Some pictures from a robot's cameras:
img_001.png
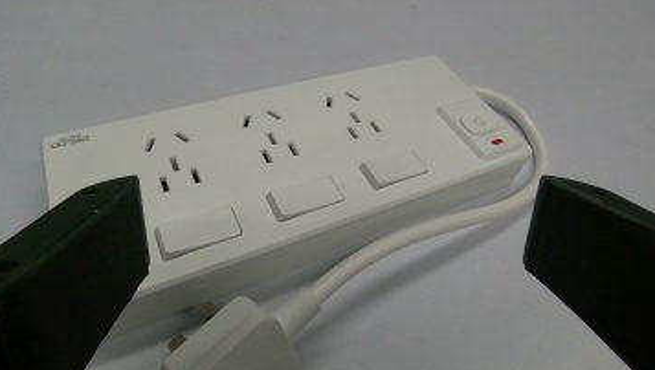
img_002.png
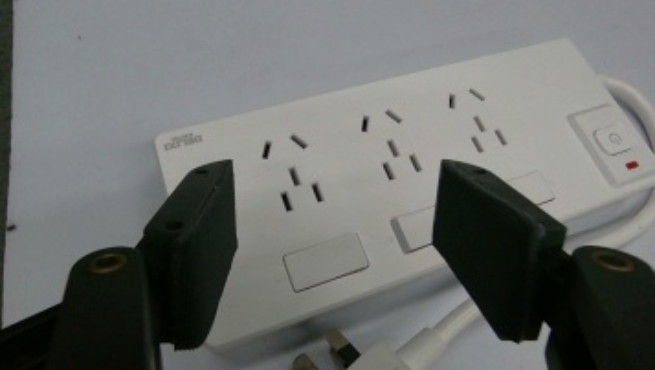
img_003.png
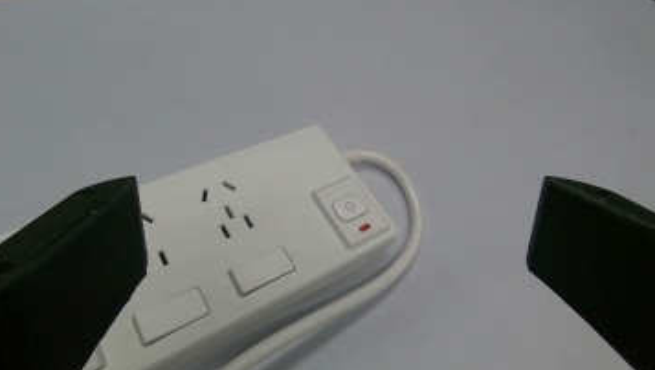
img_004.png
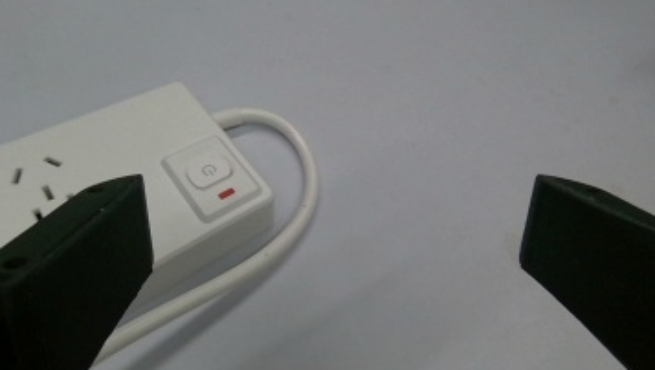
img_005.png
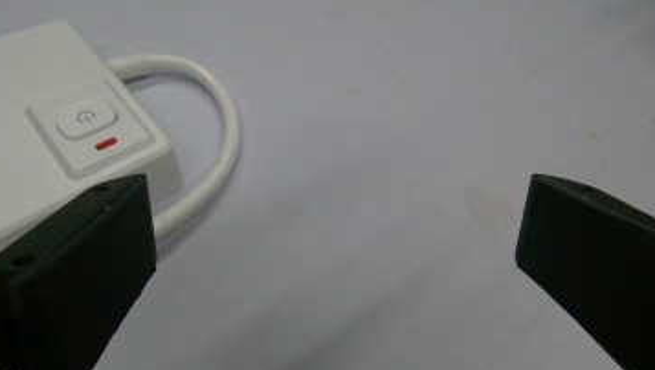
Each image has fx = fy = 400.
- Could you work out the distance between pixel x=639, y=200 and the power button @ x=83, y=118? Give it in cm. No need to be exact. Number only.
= 24
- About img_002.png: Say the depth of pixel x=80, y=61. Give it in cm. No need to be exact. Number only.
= 19
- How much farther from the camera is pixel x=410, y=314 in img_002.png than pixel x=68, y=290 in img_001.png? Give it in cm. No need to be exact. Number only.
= 11
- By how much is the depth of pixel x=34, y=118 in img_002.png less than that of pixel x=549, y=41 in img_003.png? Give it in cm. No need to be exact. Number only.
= 24
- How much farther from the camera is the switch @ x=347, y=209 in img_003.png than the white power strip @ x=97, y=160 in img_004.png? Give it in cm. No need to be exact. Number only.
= 5
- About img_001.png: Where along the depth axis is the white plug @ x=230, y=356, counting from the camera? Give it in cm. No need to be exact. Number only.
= 11
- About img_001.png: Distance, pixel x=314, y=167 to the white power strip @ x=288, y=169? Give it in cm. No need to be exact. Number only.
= 1
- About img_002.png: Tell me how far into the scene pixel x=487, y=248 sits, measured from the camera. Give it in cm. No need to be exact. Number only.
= 9
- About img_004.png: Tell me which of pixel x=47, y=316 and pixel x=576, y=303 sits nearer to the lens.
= pixel x=47, y=316
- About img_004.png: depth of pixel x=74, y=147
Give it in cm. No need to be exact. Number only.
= 17
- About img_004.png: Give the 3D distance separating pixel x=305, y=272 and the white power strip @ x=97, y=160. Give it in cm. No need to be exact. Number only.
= 10
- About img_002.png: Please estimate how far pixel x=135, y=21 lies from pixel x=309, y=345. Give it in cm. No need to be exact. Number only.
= 18
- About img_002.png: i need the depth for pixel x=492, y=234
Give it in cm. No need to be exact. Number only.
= 9
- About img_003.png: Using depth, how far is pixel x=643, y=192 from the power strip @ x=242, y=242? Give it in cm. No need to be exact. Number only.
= 31
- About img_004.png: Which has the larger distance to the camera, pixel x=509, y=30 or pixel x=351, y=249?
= pixel x=509, y=30
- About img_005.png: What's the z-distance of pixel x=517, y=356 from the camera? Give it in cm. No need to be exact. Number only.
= 14
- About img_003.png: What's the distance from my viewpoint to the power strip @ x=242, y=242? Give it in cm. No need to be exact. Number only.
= 19
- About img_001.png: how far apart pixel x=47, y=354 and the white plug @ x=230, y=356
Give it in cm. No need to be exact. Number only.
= 6
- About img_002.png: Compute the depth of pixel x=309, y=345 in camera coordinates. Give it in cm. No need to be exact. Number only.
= 16
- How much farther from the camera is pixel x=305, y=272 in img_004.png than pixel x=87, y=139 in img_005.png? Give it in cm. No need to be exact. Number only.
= 5
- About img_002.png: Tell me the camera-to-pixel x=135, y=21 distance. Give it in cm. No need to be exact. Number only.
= 20
